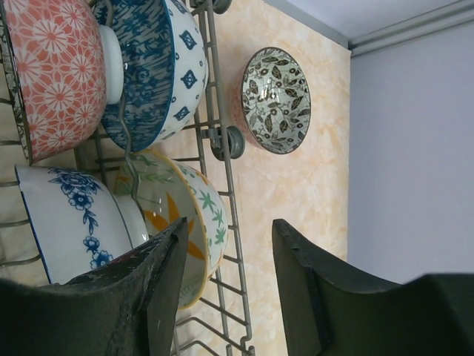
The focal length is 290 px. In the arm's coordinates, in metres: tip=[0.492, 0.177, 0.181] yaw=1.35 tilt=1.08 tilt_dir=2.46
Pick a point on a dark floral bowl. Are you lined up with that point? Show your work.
Dark floral bowl: at (270, 99)
Going straight down, the gripper lands at: (121, 206)
Error right in the image ≈ 0.177 m
Error up in the image ≈ 0.132 m
Image right, in the arm's axes = (cos(yaw), sin(yaw)) = (cos(1.35), sin(1.35)) = (0.219, 0.976)
Image up, in the arm's axes = (-sin(yaw), cos(yaw)) = (-0.976, 0.219)
Move = error right · image right + error up · image up = 0.177 · (0.219, 0.976) + 0.132 · (-0.976, 0.219) = (-0.090, 0.202) m
New position = tip + move = (0.492, 0.177) + (-0.090, 0.202) = (0.402, 0.379) m
Length of the move = √((-0.090)² + 0.202²) = 0.221 m
Lined up (within 0.02 m)? 0.221 ≥ 0.02, so no
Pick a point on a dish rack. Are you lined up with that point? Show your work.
Dish rack: at (226, 141)
Going straight down, the gripper lands at: (121, 206)
Error right in the image ≈ 0.047 m
Error up in the image ≈ 0.054 m
Image right, in the arm's axes = (cos(yaw), sin(yaw)) = (cos(1.35), sin(1.35)) = (0.219, 0.976)
Image up, in the arm's axes = (-sin(yaw), cos(yaw)) = (-0.976, 0.219)
Move = error right · image right + error up · image up = 0.047 · (0.219, 0.976) + 0.054 · (-0.976, 0.219) = (-0.042, 0.058) m
New position = tip + move = (0.492, 0.177) + (-0.042, 0.058) = (0.450, 0.235) m
Length of the move = √((-0.042)² + 0.058²) = 0.072 m
Lined up (within 0.02 m)? 0.072 ≥ 0.02, so no
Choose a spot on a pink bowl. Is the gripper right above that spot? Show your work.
Pink bowl: at (52, 44)
Going straight down, the gripper lands at: (121, 206)
Error right in the image ≈ -0.076 m
Error up in the image ≈ 0.081 m
Image right, in the arm's axes = (cos(yaw), sin(yaw)) = (cos(1.35), sin(1.35)) = (0.219, 0.976)
Image up, in the arm's axes = (-sin(yaw), cos(yaw)) = (-0.976, 0.219)
Move = error right · image right + error up · image up = -0.076 · (0.219, 0.976) + 0.081 · (-0.976, 0.219) = (-0.096, -0.056) m
New position = tip + move = (0.492, 0.177) + (-0.096, -0.056) = (0.396, 0.121) m
Length of the move = √((-0.096)² + (-0.056)²) = 0.111 m
Lined up (within 0.02 m)? 0.111 ≥ 0.02, so no
